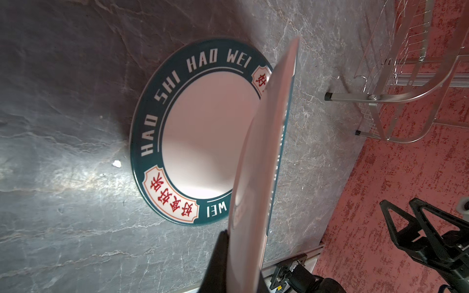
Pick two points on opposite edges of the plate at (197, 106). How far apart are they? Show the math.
Actual span ≈ 15.4 cm
Edges: (165, 218), (219, 38)
Span in the image = √((219 − 165)² + (218 − 38)²) = 188 px
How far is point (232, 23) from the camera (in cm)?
17.0
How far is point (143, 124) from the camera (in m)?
0.12
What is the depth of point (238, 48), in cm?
15.2
